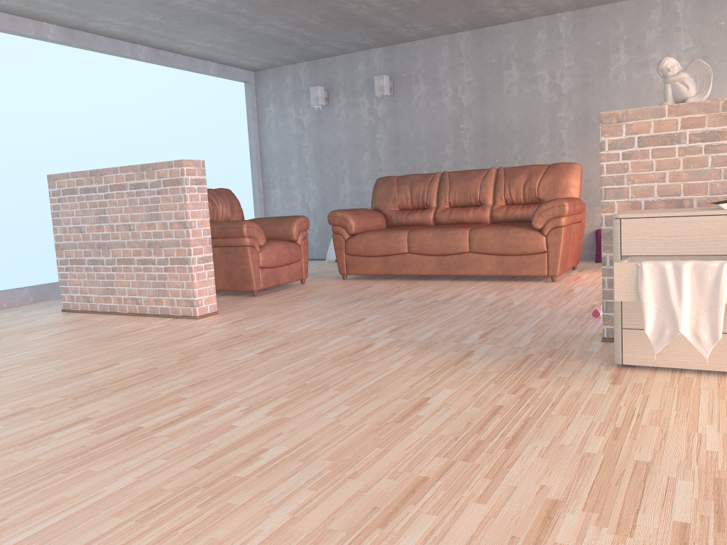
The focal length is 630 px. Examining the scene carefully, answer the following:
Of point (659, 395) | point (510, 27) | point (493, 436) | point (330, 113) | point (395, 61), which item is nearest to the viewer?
point (493, 436)

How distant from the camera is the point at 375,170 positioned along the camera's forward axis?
750 centimetres

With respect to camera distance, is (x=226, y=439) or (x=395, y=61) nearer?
(x=226, y=439)

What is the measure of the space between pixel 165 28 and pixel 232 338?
12.7 ft

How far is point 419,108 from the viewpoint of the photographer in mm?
7138

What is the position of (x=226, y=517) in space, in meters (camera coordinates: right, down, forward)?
(-0.32, 0.58, 1.48)

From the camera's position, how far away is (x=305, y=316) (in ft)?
13.4

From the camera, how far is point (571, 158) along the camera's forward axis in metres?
6.41

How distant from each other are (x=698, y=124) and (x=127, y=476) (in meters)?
2.56

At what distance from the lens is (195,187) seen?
4.19m

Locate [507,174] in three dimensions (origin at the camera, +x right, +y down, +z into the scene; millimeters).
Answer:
(1321, -904, 5787)

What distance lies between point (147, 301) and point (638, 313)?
3.26m

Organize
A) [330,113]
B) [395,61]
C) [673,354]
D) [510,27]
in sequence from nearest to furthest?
[673,354] < [510,27] < [395,61] < [330,113]

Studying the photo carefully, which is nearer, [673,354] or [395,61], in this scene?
[673,354]

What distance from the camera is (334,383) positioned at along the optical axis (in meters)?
2.53

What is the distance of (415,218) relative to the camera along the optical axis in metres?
6.06

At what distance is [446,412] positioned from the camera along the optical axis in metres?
2.11

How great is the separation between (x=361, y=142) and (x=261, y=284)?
3027mm

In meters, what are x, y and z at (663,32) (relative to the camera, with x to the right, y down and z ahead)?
(2.80, -2.24, 5.87)

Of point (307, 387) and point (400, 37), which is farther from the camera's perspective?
point (400, 37)

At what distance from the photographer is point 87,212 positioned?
15.1 feet

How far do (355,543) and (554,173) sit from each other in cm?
477

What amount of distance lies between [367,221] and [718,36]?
11.7ft
